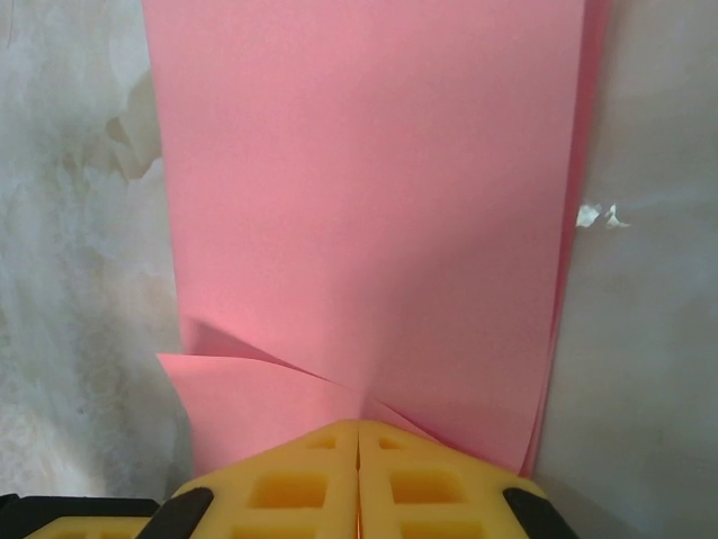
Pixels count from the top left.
Query: distance from camera to the paper at pixel (371, 201) (cm)?
Result: 8.4 centimeters.
Query: At what distance from the camera does the point at (146, 46) appear (cm)?
Result: 12.0 centimeters.
Query: Depth estimate for the point at (109, 206), please. Answer in cm.
Result: 14.4 centimeters.
Query: Please give distance of the point at (563, 409) from the paper at pixel (371, 201). Answer in cm.
Result: 4.8 centimeters.
Query: Say the depth of the point at (563, 409). Answer in cm.
Result: 6.9 centimeters.
Query: The point at (488, 119) — depth (cm)?
Result: 6.9 centimeters.
